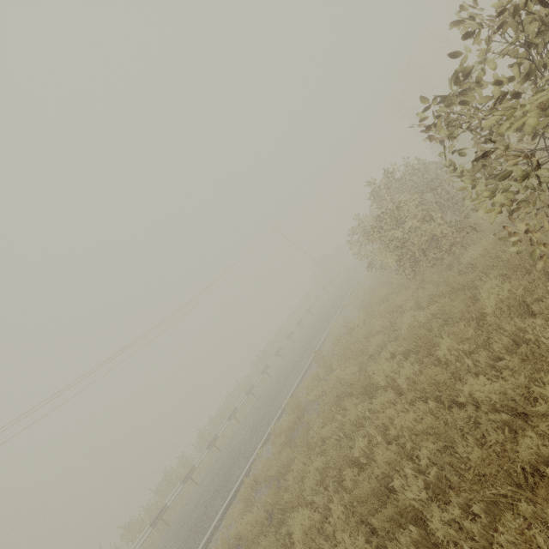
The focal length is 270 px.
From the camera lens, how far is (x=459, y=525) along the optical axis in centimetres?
324

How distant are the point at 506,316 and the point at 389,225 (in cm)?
509

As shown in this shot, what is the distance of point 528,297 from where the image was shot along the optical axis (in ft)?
14.6

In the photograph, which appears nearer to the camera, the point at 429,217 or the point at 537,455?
the point at 537,455

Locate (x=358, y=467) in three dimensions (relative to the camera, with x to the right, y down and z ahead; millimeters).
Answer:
(1692, 3856, 5496)

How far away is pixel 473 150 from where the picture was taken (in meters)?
16.6

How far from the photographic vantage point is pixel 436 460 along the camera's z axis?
3.87 meters

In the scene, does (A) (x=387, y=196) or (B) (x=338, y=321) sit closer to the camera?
(A) (x=387, y=196)

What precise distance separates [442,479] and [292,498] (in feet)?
10.7

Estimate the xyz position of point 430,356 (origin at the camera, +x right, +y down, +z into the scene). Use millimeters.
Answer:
(3416, 1798, 6023)

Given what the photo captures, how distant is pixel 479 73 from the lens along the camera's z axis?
11.5 feet

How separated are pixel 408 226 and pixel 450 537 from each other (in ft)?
23.0

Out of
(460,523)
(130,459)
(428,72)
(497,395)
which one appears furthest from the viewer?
(130,459)

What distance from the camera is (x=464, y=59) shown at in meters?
3.53

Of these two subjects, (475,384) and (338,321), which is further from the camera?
(338,321)

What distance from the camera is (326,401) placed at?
8.20 meters

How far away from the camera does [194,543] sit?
8883mm

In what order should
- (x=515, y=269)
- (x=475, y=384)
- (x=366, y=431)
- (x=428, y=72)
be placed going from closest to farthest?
(x=475, y=384) < (x=515, y=269) < (x=366, y=431) < (x=428, y=72)

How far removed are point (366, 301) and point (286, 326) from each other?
65.6ft

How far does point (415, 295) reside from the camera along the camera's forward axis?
8156 millimetres
